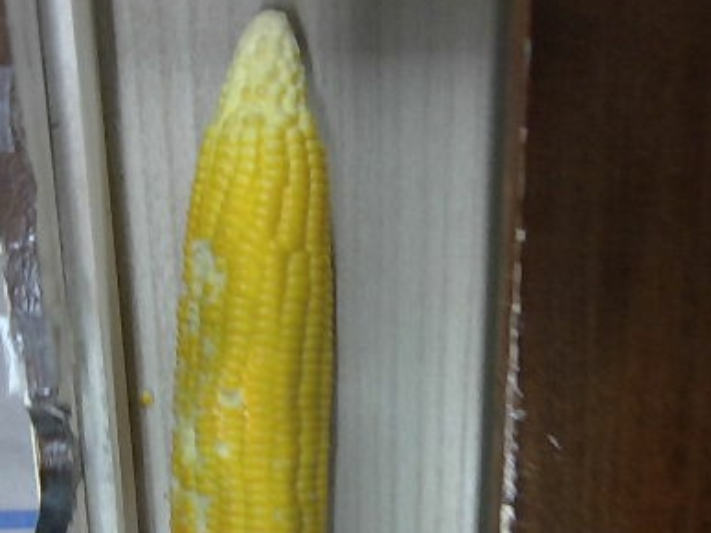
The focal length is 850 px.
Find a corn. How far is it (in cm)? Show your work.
Position in the image: (254, 374)
Opposite edges: (181, 306), (332, 311)
Size in the image = √((332 - 181)² + (311 - 306)²) = 151 px
Actual size ≈ 4.4 cm
Depth = focal length · actual size / size in the image = 850 · 4.4 / 151 = 24.8 cm
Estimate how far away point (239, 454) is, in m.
0.244
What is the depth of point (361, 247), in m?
0.267
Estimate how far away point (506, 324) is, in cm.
24.2
